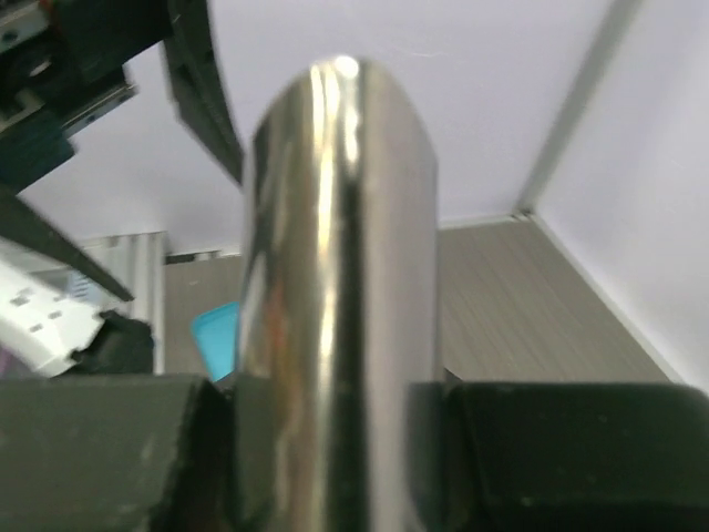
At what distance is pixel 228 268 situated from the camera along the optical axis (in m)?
0.69

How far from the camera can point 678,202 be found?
24.63 inches

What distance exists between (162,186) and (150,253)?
0.363 ft

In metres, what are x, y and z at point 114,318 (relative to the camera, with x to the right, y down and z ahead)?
(-0.241, 0.053, 0.430)

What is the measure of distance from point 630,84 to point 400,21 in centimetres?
38.3

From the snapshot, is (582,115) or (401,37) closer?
(401,37)

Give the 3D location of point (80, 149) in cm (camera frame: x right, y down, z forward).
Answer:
(-37.8, -15.9, 58.8)

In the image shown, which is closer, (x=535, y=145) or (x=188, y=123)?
(x=188, y=123)

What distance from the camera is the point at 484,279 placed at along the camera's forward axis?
2.423ft

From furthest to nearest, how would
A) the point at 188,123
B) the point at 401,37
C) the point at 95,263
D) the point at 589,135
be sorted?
the point at 589,135
the point at 401,37
the point at 188,123
the point at 95,263

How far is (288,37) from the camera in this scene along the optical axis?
1.848 ft

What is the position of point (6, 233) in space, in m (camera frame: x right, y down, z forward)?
(-0.145, -0.013, 0.178)

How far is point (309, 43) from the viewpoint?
22.70 inches

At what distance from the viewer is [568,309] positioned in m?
0.71

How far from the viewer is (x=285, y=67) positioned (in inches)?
23.19

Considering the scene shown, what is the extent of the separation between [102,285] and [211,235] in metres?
0.56

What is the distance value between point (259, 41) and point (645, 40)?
1.859 ft

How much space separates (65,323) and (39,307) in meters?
0.03

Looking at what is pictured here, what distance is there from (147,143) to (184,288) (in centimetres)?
21.6

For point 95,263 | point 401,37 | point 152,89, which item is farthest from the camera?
point 401,37

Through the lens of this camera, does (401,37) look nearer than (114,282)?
No

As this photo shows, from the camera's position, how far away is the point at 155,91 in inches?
22.14

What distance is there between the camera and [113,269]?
66.3 cm
